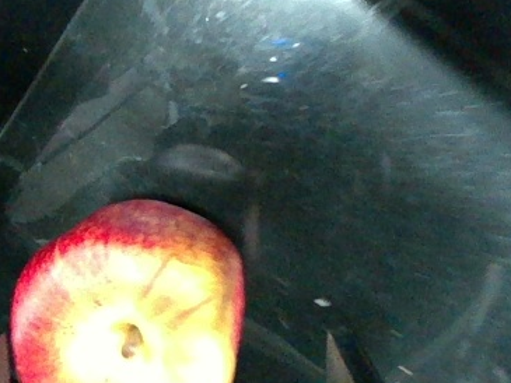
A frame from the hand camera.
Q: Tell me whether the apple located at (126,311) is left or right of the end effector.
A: The apple located at (126,311)? left.
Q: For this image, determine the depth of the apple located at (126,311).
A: 15.2 cm, roughly.
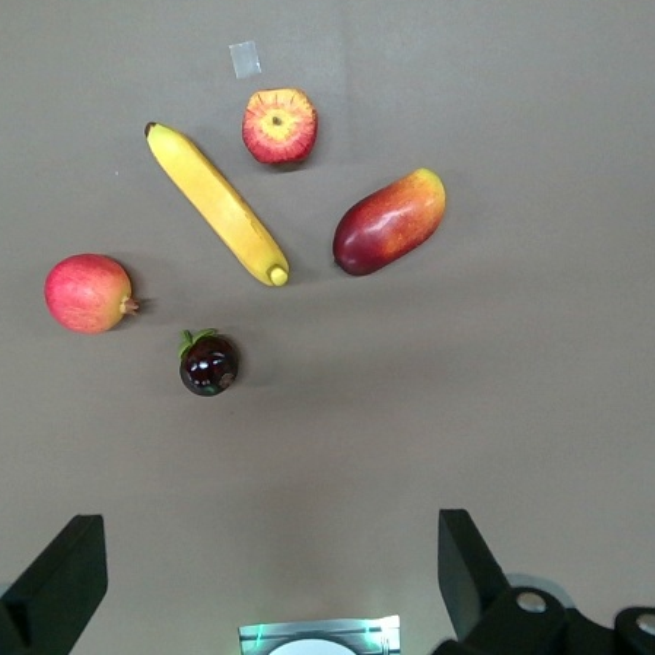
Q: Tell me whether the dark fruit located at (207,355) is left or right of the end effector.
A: The dark fruit located at (207,355)? left.
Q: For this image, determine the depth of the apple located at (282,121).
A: 48.3 cm, roughly.
